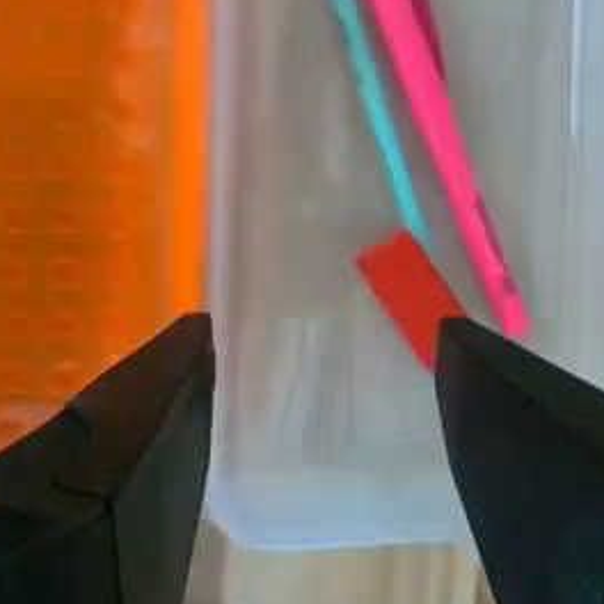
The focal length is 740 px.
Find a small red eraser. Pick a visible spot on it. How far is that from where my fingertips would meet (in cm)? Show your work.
Where the fingertips would meet: pixel (339, 353), depth ≈ 11.0 cm
Small red eraser: pixel (412, 291), depth ≈ 23.9 cm
Ahead = object depth - fingertip depth = 23.9 - 11.0 = 12.9 cm
Right of the fingertips ≈ 3.6 cm
Down from the fingertips ≈ 0.3 cm
Straight-line distance = √(ahead² + right² + down²) = √(12.9² + 3.6² + 0.3²) = 13.4 cm
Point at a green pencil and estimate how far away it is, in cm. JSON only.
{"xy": [364, 78], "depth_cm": 24.5}
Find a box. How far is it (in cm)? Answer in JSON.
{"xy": [584, 78], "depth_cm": 25.5}
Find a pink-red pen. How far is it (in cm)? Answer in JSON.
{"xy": [444, 126], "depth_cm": 23.6}
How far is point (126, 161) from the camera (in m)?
0.242
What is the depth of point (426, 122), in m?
0.236
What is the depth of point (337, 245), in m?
0.249
